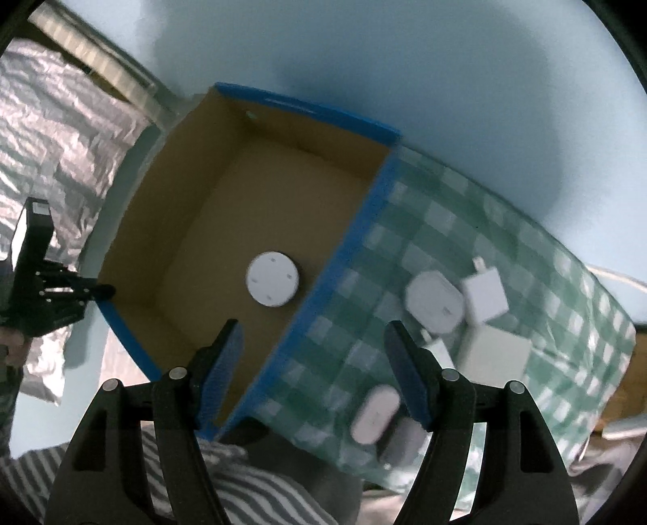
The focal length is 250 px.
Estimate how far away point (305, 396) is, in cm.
26.6
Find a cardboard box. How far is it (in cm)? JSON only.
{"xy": [257, 172], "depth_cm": 32.1}
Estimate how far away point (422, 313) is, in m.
0.238
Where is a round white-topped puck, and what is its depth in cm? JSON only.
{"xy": [273, 274], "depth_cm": 26.3}
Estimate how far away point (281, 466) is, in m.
0.251
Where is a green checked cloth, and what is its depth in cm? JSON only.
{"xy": [439, 219], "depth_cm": 26.7}
